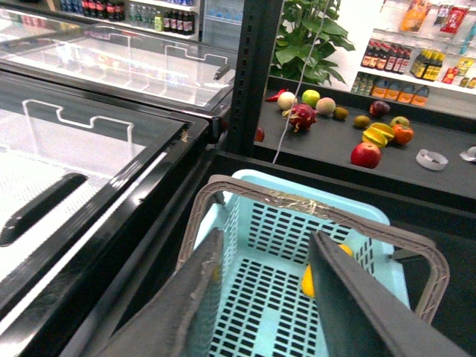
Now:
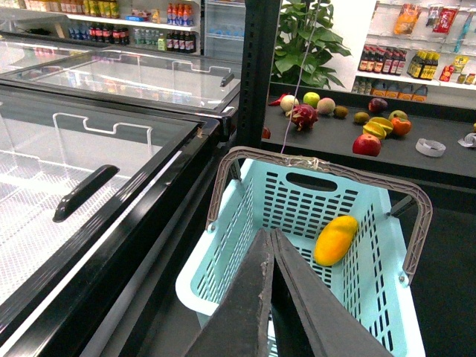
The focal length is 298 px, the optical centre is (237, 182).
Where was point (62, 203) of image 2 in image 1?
[11, 220]
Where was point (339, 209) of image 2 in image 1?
[333, 236]
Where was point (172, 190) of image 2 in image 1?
[147, 206]
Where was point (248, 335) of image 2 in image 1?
on the gripper
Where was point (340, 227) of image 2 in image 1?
hidden
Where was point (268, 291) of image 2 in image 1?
on the gripper
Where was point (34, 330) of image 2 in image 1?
out of view
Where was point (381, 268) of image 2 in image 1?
hidden
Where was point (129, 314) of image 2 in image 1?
out of view
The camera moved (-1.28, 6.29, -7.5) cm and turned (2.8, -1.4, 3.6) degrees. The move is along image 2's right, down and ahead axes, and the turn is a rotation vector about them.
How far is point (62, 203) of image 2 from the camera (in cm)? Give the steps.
In image 1: (11, 220)
Lens distortion: small
Corrected for the turn = (11, 220) rotated by (-2.8, 1.4, -3.6) degrees = (24, 248)
Parallax in y = 248 − 203 = 45 px
Pixels from centre = 248 − 182 = 66 px
Depth = (focal length × move down − pixels from centre × move ahead) / parallax = (298 × 6.29 − 66 × (-7.5)) / 45 = (1874.42 − (-495)) / 45 = 2369.42 / 45 = 52.7 cm
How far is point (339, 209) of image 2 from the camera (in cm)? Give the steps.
In image 1: (333, 236)
Lens distortion: small
Corrected for the turn = (333, 236) rotated by (-2.8, 1.4, -3.6) degrees = (346, 245)
Parallax in y = 245 − 209 = 36 px
Pixels from centre = 245 − 182 = 63 px
Depth = (focal length × move down − pixels from centre × move ahead) / parallax = (298 × 6.29 − 63 × (-7.5)) / 36 = (1874.42 − (-472.5)) / 36 = 2346.92 / 36 = 65.2 cm
